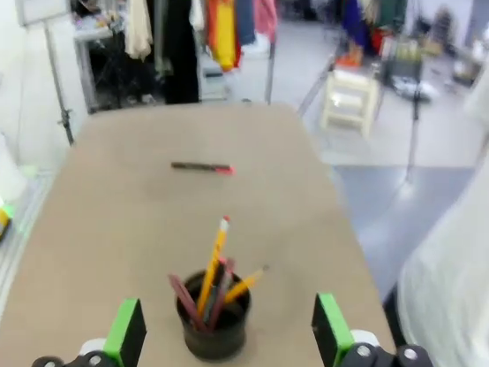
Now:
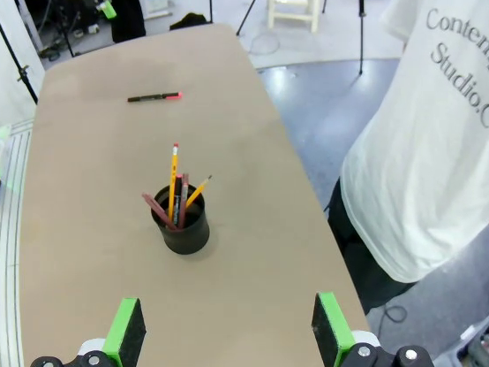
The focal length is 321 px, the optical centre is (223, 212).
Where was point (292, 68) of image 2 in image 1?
[340, 170]
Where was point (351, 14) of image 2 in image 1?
[404, 119]
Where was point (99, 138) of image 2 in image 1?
[129, 199]
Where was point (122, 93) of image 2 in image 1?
[166, 156]
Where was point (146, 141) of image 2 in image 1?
[184, 214]
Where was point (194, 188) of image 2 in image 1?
[239, 280]
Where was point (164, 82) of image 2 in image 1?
[215, 153]
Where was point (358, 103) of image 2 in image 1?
[404, 212]
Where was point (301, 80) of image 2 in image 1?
[348, 182]
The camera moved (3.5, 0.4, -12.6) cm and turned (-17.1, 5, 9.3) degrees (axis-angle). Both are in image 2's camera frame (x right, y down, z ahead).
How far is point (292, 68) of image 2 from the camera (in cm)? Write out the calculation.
Same point in image 1: (340, 170)
Lens distortion: too large to triangulate
Depth ≈ 220.9 cm
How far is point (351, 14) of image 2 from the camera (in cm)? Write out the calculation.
Same point in image 1: (404, 119)
Lens distortion: too large to triangulate
Depth ≈ 266.8 cm
